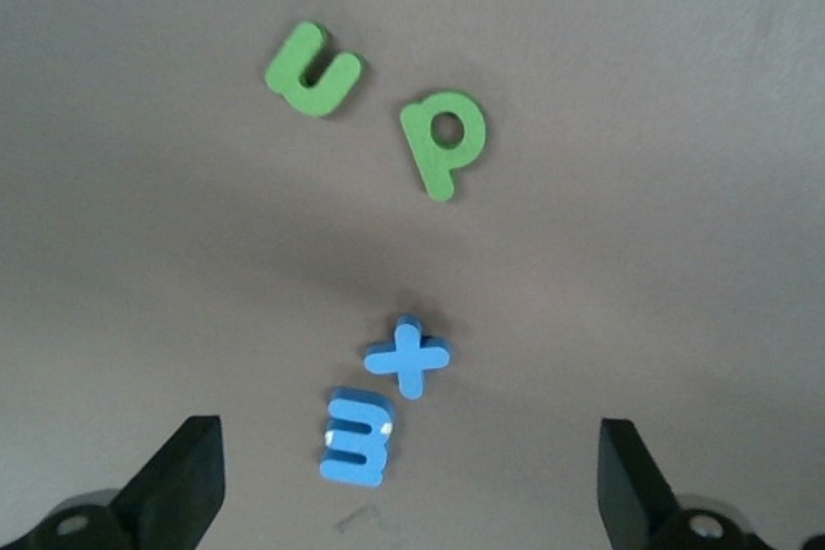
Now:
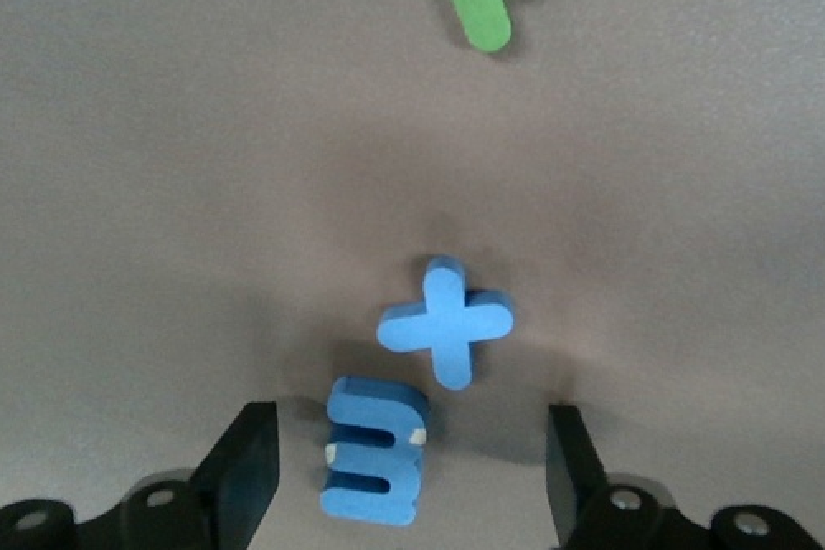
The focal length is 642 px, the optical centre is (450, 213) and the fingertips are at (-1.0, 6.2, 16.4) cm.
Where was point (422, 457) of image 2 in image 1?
[388, 441]
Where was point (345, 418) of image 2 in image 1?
[340, 414]
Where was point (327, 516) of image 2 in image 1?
[323, 479]
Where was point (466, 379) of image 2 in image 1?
[419, 392]
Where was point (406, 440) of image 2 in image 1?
[379, 430]
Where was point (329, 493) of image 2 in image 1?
[326, 463]
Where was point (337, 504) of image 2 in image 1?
[331, 471]
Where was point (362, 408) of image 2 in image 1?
[351, 408]
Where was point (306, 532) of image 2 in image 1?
[307, 490]
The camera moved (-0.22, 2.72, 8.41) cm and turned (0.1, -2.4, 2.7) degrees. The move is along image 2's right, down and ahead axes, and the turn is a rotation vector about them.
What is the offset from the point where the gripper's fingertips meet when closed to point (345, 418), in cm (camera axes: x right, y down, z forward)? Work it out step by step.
Match in image 1: (340, 414)
Lens distortion: small
With the camera's turn undone = (340, 414) rotated by (-0.1, 2.4, -2.7) degrees = (377, 418)
Shift in x = 377 - 345 = 32 px
Pixels from centre = 377 - 450 = -73 px
Depth = (focal length * move right - pixels from centre * move ahead) / shift = (642 * (-0.22) - (-73) * 8.41) / 32 = (-141.24 - (-613.93)) / 32 = 472.69 / 32 = 14.8 cm
Right of the camera = (x - centre x) * depth / focal length = (345 - 450) * 14.8 / 642 = -2.4 cm
Down from the camera = (y - centre y) * depth / focal length = (418 - 213) * 14.8 / 642 = 4.7 cm
From the fingertips = (right, down, depth) - fingertips = (-2.4, 4.7, 14.8) - (-1.0, 6.2, 16.4) = (-1.4, -1.5, -1.6) cm
Is that point where the fingertips would close? maybe
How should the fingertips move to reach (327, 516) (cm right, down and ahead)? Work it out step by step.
Match in image 1: (323, 479)
Lens distortion: small
With the camera's turn undone = (323, 479) rotated by (-0.1, 2.4, -2.7) degrees = (363, 483)
Shift in x = 363 - 327 = 36 px
Pixels from centre = 363 - 450 = -87 px
Depth = (focal length * move right - pixels from centre * move ahead) / shift = (642 * (-0.22) - (-87) * 8.41) / 36 = (-141.24 - (-731.67)) / 36 = 590.43 / 36 = 16.4 cm
Right of the camera = (x - centre x) * depth / focal length = (327 - 450) * 16.4 / 642 = -3.1 cm
Down from the camera = (y - centre y) * depth / focal length = (516 - 213) * 16.4 / 642 = 7.7 cm
From the fingertips = (right, down, depth) - fingertips = (-3.1, 7.7, 16.4) - (-1.0, 6.2, 16.4) = (-2.1, 1.5, 0.0) cm
Is that point where the fingertips would close? maybe
